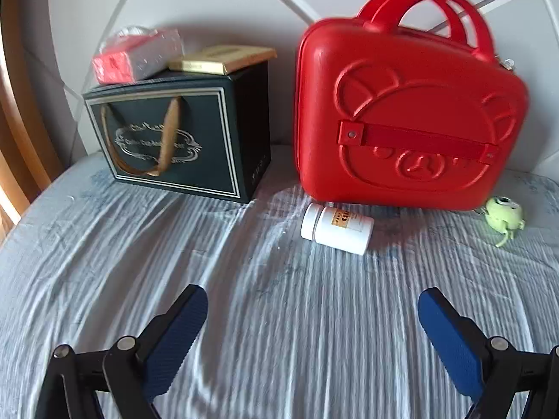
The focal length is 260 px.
Question: Poking the red wrapped packet seen at (x=136, y=53) so it moves away from the image's vertical centre line: right or left side?
Answer: right

Question: Which side of the white plastic bottle seen at (x=337, y=228), left or right in the image, would need padding to protect it from a sideways knock against the red wrapped packet seen at (x=136, y=53)?
Answer: left

